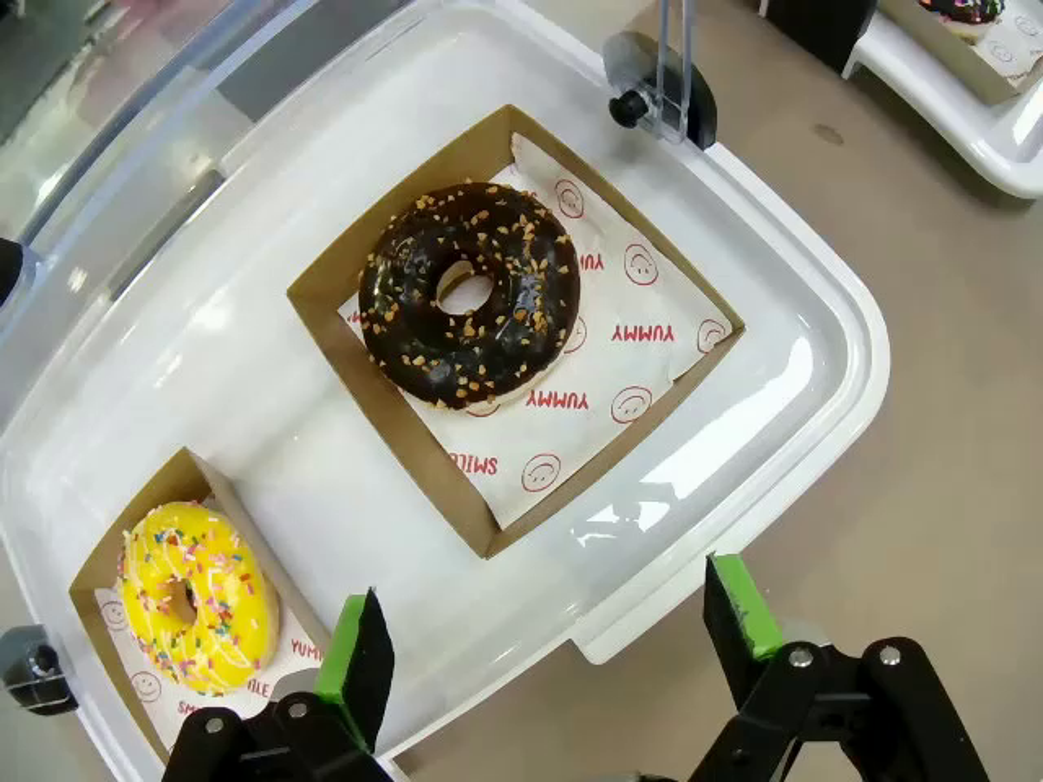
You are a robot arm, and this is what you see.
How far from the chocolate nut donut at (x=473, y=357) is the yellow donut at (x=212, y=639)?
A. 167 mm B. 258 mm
A
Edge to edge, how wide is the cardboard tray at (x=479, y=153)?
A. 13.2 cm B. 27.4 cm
A
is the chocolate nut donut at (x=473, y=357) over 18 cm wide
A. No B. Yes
A
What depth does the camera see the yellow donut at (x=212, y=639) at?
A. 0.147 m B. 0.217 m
B
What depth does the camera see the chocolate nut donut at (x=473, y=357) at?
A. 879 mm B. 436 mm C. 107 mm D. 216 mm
D
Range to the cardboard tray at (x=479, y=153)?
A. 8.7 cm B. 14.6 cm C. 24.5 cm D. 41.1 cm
C
